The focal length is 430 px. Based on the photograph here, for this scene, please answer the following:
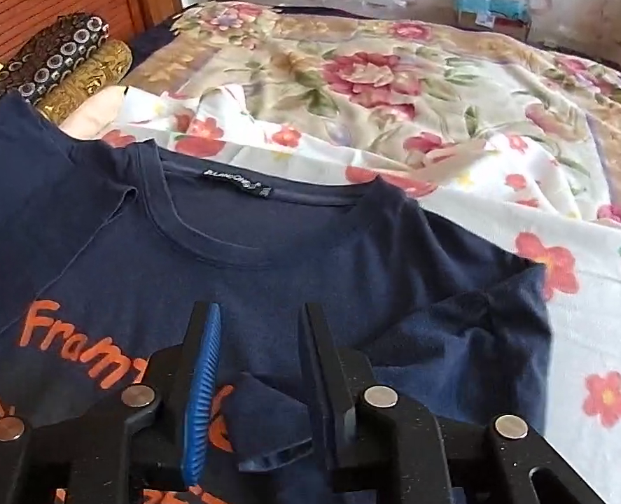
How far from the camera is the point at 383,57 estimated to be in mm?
1016

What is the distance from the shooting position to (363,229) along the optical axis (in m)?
0.25

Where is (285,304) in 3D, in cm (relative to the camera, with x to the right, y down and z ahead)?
(-1.3, 2.7, 22.3)

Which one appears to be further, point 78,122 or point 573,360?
point 78,122

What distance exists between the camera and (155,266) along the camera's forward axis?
0.796ft

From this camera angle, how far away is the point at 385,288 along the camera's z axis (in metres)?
0.23

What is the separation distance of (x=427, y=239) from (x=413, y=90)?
765 mm

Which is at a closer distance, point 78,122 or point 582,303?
point 582,303

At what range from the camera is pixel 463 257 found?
23.2 cm

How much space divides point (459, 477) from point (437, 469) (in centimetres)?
1.5

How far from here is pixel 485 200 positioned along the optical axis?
0.27 metres

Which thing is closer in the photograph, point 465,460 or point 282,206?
point 465,460

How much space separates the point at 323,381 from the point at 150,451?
3.7 cm

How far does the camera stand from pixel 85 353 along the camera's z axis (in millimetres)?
202

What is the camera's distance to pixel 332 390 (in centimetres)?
8.3

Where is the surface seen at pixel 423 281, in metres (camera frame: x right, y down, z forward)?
(0.060, 0.016, 0.225)

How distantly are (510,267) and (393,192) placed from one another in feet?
0.28

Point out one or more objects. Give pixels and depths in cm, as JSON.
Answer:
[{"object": "floral bedspread", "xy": [402, 95], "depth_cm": 88.9}]
